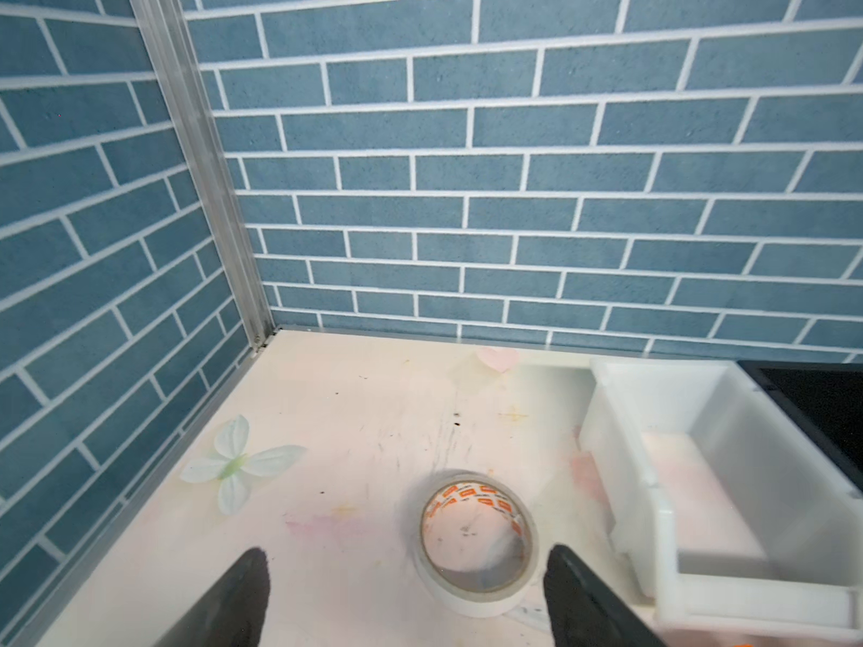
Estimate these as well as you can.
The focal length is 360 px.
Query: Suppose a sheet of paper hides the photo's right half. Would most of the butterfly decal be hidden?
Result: no
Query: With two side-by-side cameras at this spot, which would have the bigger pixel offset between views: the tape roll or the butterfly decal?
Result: the tape roll
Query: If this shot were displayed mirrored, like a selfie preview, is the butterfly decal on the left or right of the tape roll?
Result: right
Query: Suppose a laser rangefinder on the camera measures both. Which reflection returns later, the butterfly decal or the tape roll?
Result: the butterfly decal
